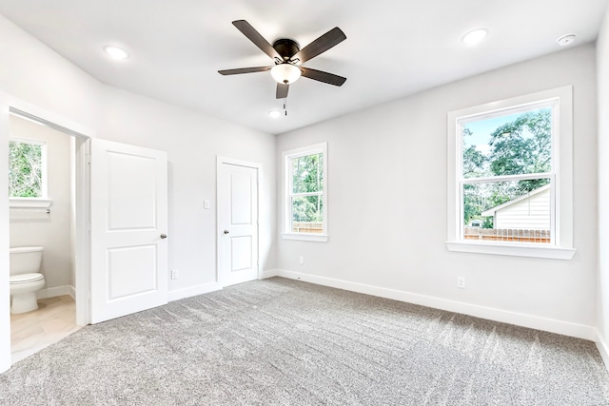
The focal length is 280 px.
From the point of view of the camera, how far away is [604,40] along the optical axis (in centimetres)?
216

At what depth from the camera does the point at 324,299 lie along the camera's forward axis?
374 cm

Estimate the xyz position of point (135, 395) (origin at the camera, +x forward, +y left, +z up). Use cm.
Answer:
(181, 109, -124)

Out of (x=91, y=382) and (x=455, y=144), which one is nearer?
(x=91, y=382)

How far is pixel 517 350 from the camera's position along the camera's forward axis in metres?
2.35

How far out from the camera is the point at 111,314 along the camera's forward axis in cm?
308

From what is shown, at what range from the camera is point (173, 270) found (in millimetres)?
3799

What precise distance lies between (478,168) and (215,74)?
10.1 feet

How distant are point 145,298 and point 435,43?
161 inches

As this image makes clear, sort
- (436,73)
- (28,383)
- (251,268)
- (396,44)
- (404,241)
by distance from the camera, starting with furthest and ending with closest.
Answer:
(251,268) > (404,241) > (436,73) > (396,44) > (28,383)

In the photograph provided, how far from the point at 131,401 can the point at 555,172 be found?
3.92 metres

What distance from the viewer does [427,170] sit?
3465 mm

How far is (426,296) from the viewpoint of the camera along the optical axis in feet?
11.3

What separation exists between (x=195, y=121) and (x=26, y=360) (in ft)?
10.3

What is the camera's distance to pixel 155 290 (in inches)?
137

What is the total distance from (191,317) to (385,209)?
274 cm

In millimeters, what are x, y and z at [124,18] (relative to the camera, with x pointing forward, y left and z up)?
(2172, 1389, 1422)

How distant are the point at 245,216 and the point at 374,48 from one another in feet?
10.5

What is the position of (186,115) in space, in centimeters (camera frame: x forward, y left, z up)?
(401, 167, 125)

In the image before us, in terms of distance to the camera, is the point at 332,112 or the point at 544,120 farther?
the point at 332,112

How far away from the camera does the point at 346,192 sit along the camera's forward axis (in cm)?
427

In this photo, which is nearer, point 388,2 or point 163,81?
point 388,2

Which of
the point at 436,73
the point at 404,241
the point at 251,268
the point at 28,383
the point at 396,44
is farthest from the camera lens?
the point at 251,268
